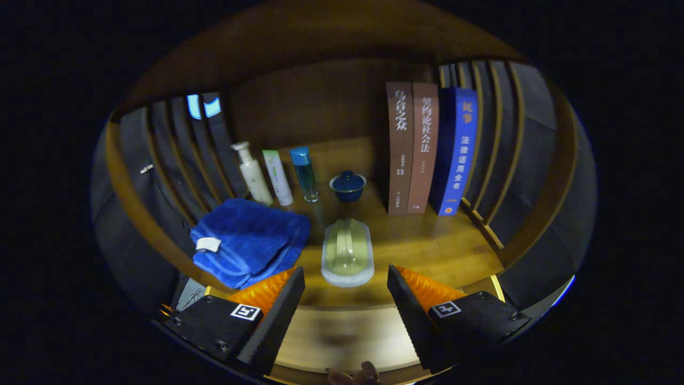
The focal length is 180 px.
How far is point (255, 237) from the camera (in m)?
0.22
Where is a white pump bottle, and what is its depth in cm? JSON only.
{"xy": [251, 174], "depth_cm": 33.3}
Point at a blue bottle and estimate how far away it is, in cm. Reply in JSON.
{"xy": [305, 174], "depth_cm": 34.4}
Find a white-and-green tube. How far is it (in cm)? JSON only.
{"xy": [278, 176], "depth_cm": 34.5}
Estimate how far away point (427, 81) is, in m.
0.28
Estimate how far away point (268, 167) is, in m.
0.34
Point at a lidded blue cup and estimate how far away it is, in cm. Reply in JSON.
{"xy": [347, 186], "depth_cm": 33.9}
